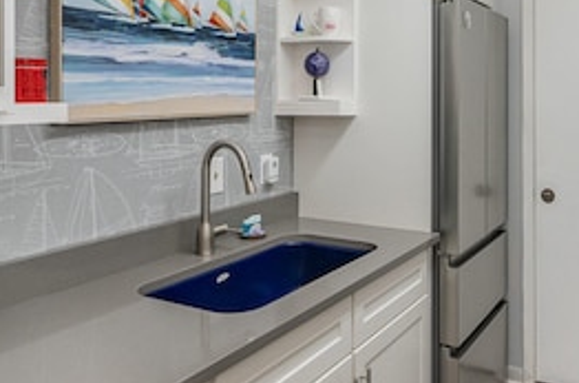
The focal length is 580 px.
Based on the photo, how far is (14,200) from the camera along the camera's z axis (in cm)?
153

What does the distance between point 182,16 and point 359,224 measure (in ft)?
3.34

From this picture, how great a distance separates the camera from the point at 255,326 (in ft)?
4.42

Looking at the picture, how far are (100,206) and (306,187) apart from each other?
2.96ft

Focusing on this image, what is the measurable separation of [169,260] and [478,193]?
47.0 inches

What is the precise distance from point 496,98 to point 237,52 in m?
1.17

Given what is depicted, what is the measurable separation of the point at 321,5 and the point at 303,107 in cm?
42

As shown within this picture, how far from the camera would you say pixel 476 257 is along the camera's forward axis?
7.58 feet

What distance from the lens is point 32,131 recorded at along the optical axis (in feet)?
5.08

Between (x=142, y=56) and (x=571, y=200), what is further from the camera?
(x=571, y=200)

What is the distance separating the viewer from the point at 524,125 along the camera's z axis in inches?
101

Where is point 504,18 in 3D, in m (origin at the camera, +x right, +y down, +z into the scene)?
(1.01, -0.80, 2.48)

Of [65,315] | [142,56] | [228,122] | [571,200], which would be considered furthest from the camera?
[571,200]

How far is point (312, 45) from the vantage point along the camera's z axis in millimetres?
2280

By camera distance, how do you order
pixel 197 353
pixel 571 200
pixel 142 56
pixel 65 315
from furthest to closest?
1. pixel 571 200
2. pixel 142 56
3. pixel 65 315
4. pixel 197 353

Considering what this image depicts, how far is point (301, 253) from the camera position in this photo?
213cm

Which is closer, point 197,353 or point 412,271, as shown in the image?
point 197,353

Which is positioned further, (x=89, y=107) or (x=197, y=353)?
(x=89, y=107)

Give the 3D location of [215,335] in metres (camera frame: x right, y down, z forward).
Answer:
(-0.14, 0.29, 1.32)

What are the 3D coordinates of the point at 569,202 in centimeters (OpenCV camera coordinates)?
(130, 5, 254)

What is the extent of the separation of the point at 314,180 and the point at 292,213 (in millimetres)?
157

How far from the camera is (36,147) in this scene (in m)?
1.56

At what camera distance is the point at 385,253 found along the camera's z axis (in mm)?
1854
